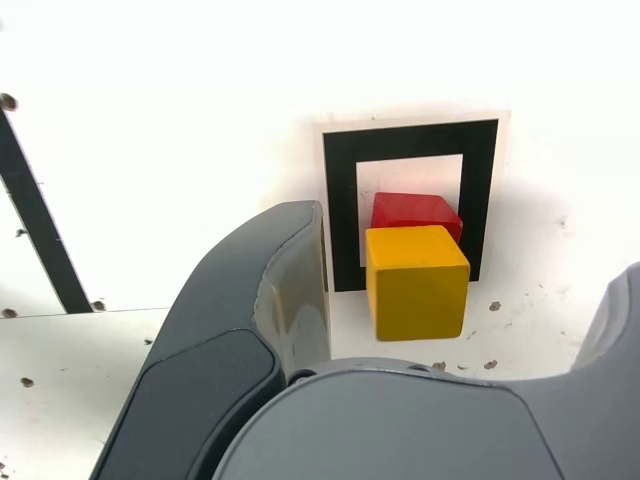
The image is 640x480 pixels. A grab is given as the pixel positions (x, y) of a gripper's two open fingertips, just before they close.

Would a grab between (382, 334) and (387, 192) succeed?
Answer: Yes

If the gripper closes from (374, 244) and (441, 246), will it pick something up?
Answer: No

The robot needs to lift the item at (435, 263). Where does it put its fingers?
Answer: [[351, 214], [470, 301]]

